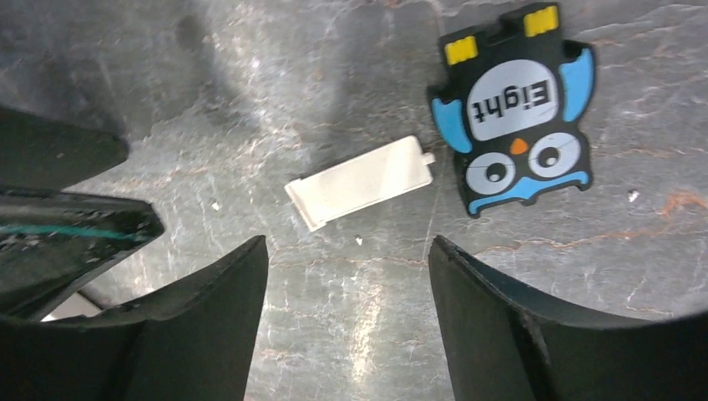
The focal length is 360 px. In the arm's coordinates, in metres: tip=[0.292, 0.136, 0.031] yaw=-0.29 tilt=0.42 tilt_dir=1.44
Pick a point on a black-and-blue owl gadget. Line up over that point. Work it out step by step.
Black-and-blue owl gadget: pixel (509, 104)
Going straight down, the gripper lands at: (352, 213)
Offset right in the image ≈ 0.055 m
Offset up in the image ≈ 0.056 m
Image right, in the arm's axes = (cos(yaw), sin(yaw)) = (cos(-0.29), sin(-0.29)) = (0.958, -0.286)
Image up, in the arm's axes = (-sin(yaw), cos(yaw)) = (0.286, 0.958)
Move = offset right × image right + offset up × image up = 0.055 × (0.958, -0.286) + 0.056 × (0.286, 0.958) = (0.069, 0.038) m
New position = tip + move = (0.292, 0.136) + (0.069, 0.038) = (0.361, 0.174) m
Length of the move = √(0.069² + 0.038²) = 0.079 m
Lined up already (within 0.02 m)? 0.079 ≥ 0.02, so no
